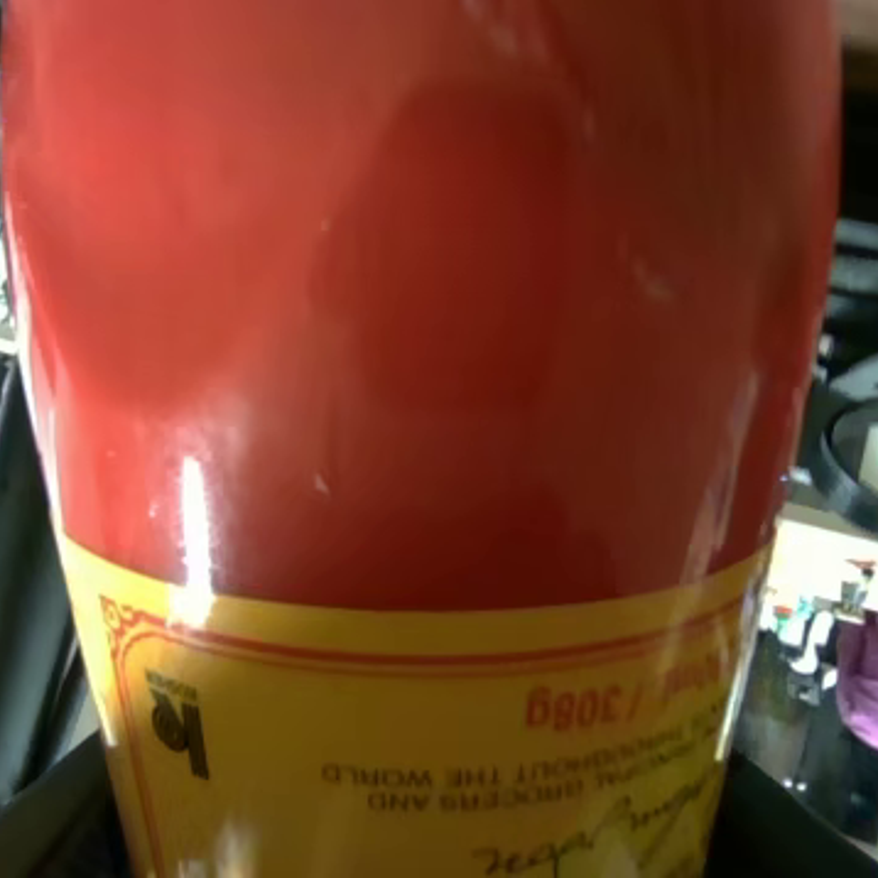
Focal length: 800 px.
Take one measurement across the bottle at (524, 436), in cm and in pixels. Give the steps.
Real size ≈ 6.7 cm
Endpoints: (38, 436), (795, 436)
Size in the image = 795 − 38 = 757 px
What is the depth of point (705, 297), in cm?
6.3
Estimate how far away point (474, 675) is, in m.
0.060
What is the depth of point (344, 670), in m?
0.060
